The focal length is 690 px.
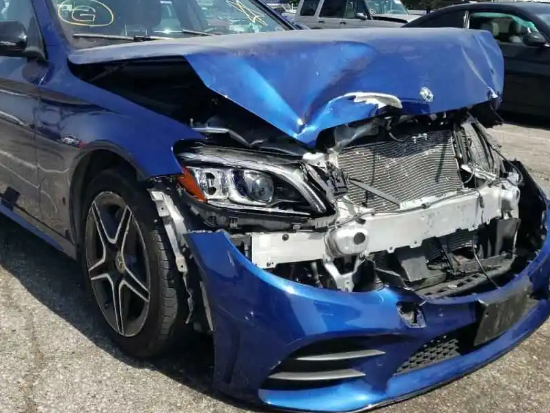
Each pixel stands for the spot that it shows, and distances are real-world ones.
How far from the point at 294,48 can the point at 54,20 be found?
142cm

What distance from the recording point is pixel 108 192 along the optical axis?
2.79 metres

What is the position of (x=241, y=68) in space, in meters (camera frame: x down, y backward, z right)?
(-0.49, -2.46, -0.12)

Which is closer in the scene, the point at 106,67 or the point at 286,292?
the point at 286,292

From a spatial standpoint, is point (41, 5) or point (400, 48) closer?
point (400, 48)

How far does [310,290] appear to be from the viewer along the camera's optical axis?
7.58 ft

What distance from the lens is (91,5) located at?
11.7 ft

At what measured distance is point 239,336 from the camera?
2370 millimetres

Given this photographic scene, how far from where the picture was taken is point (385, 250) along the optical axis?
2.54 m

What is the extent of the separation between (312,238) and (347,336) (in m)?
0.34

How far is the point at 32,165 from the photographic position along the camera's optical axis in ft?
11.1

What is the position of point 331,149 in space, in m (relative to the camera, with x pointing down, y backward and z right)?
(-0.21, -2.57, 0.21)

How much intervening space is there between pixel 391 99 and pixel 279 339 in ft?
3.23

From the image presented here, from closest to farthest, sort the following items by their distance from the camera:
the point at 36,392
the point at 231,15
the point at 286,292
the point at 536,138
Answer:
the point at 286,292
the point at 36,392
the point at 231,15
the point at 536,138

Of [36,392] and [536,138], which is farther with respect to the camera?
[536,138]

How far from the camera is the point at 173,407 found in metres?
2.61

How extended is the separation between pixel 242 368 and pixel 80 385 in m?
0.73

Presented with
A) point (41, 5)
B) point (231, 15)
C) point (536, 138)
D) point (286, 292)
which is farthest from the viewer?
point (536, 138)

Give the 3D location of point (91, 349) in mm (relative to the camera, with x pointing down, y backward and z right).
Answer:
(617, -3015, -795)

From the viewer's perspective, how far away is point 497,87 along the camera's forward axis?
3.14 meters

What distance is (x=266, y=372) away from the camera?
7.84ft

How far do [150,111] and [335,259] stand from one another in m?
0.91

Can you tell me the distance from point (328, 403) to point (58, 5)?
237 cm
